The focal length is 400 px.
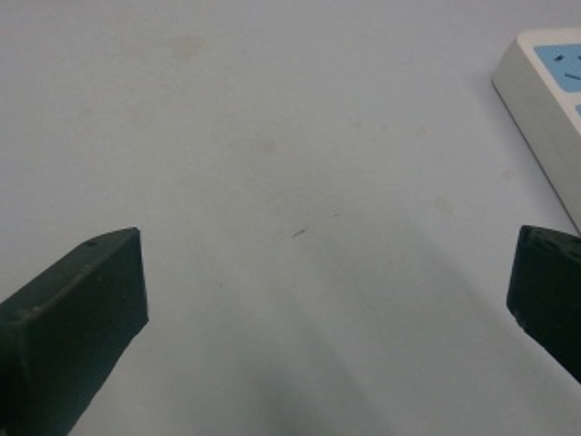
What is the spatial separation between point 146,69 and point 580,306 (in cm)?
22.0

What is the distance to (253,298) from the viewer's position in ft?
0.513

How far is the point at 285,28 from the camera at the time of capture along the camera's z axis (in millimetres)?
243

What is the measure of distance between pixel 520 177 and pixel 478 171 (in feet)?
0.070

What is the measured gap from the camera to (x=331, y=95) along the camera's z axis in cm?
21.6

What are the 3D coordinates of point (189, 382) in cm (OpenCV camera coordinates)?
(-3.6, 5.8, 14.0)

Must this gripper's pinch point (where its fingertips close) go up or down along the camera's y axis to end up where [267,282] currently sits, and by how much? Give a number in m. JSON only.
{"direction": "down", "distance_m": 0.020}

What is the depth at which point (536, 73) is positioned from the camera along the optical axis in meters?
0.195

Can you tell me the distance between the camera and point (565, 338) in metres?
0.078

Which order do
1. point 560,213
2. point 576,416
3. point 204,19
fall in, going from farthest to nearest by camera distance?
point 204,19 > point 560,213 > point 576,416

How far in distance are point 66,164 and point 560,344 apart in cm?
19.6

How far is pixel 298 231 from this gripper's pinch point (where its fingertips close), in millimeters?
60

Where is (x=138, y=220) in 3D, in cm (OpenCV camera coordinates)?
(-6.5, 0.1, 17.0)

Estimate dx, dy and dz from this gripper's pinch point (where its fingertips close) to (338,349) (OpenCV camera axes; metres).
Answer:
(0.009, 0.043, 0.036)

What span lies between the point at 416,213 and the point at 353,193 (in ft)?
0.100

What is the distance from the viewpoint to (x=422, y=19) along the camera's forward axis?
0.844ft

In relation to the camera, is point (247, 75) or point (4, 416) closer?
point (4, 416)

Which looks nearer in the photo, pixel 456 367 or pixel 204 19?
pixel 456 367

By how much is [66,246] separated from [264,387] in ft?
0.325

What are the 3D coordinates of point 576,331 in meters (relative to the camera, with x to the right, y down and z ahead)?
(0.055, 0.022, 0.076)

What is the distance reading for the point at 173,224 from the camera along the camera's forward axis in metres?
0.171

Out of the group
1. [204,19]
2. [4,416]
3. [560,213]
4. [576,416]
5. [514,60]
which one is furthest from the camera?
[204,19]

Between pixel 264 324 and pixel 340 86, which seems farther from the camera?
pixel 340 86

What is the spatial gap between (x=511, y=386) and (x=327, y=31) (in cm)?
21.2

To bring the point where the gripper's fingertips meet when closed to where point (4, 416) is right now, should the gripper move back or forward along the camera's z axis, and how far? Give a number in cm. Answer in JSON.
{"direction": "back", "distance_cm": 5.4}

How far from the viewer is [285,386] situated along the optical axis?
0.463 feet

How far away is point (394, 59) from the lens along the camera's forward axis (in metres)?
0.235
